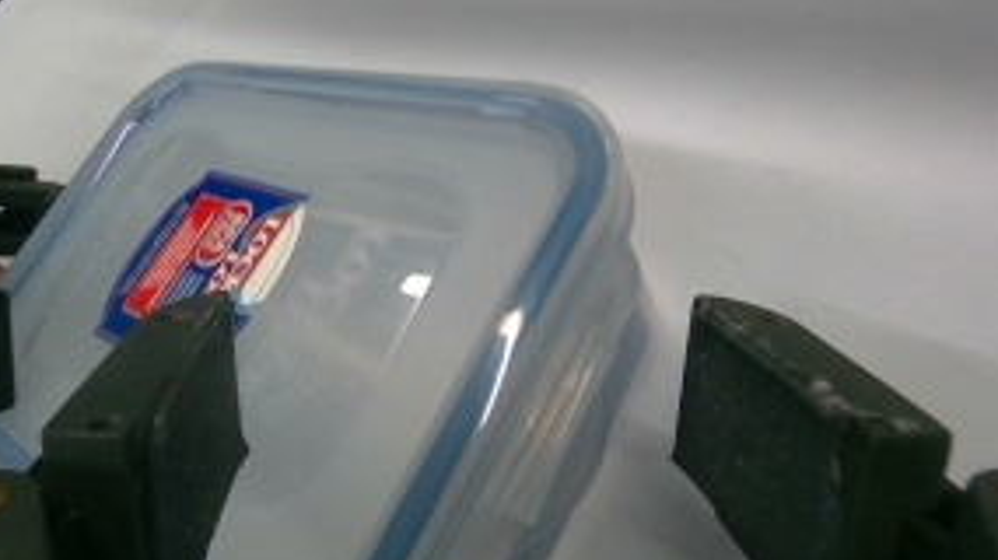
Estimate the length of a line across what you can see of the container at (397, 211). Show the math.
Actual size ~ 12.2 cm
Opposite edges: (30, 242), (594, 464)
Apparent size = sqrt((594 - 30)**2 + (464 - 242)**2) = 606 px
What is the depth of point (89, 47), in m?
0.34
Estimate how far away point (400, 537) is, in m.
0.09
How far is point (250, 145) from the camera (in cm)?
13.8
